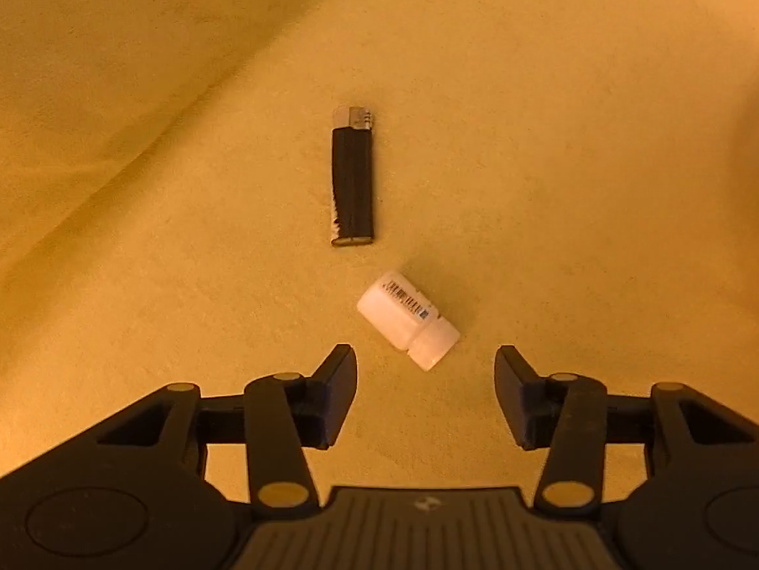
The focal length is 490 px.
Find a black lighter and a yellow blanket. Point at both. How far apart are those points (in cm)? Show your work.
Black lighter: at (354, 179), depth ≈ 28.3 cm
Yellow blanket: at (180, 19), depth ≈ 25.9 cm
Difference in the image plane ≈ 15.7 cm
Depth difference = 28.3 − 25.9 = 2.4 cm
Distance = √(difference in the image plane² + depth difference²) = √(15.7² + 2.4²) = 15.9 cm
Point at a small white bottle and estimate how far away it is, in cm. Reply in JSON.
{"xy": [409, 319], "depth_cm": 24.8}
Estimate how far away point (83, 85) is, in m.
0.225
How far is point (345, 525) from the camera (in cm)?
5.4
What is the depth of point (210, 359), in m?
0.258
